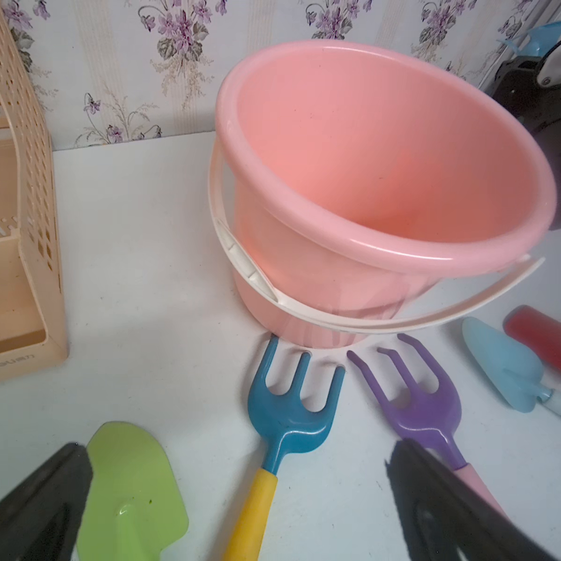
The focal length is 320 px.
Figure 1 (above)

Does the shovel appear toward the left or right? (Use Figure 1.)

Right.

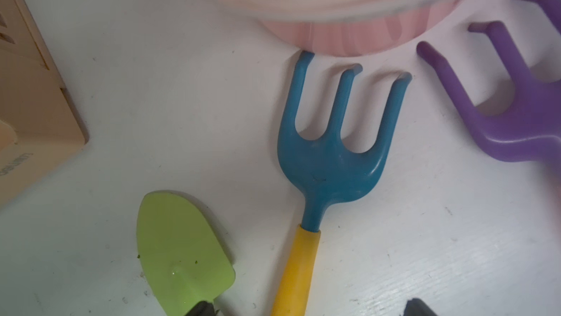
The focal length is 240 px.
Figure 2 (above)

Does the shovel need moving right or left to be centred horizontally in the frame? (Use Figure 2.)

Right.

